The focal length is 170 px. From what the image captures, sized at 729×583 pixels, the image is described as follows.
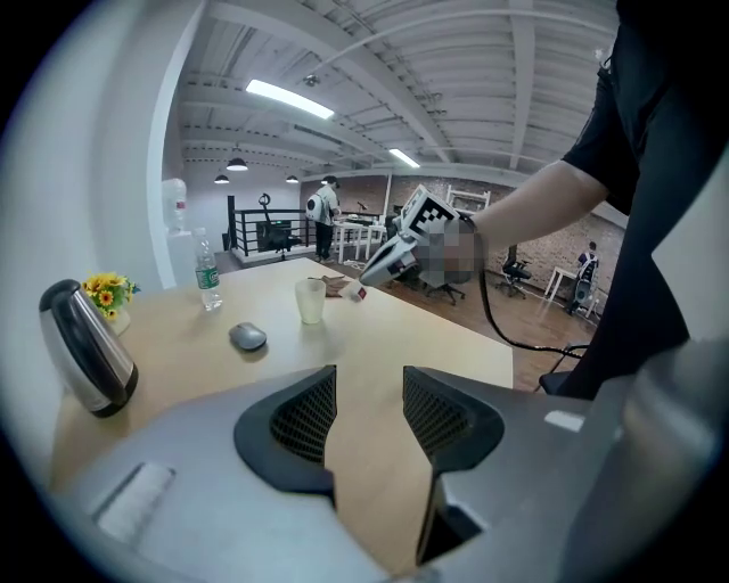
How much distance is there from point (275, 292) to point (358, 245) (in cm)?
336.5

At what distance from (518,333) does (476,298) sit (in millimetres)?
916

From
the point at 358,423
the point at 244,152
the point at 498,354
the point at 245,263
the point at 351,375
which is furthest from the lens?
the point at 244,152

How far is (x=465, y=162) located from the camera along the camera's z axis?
11.875 feet

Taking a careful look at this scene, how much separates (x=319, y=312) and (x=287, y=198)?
6.201 meters

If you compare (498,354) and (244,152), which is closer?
(498,354)

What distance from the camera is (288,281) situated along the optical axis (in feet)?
2.104

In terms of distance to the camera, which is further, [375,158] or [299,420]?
[375,158]

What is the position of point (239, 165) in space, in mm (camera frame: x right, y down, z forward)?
(-2909, -2843, 2920)

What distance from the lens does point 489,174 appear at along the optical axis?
334.3cm

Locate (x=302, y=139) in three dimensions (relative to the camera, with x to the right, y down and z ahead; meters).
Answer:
(-1.569, -3.686, 3.301)

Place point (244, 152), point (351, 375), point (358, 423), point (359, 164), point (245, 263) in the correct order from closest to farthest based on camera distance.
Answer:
point (358, 423) < point (351, 375) < point (245, 263) < point (244, 152) < point (359, 164)

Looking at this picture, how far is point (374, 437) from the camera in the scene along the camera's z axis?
0.663ft

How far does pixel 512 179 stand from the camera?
3.029 meters

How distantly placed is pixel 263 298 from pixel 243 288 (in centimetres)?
12.7

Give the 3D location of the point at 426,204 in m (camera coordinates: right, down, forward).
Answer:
(0.084, -0.118, 0.218)

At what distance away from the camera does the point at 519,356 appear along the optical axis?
4.537 feet

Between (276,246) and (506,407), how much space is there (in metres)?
2.940

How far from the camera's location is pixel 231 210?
303.0 cm

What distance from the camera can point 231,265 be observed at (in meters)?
2.852

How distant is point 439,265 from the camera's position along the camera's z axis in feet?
0.861

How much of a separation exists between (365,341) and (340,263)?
3.145m

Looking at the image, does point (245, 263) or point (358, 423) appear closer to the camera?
point (358, 423)
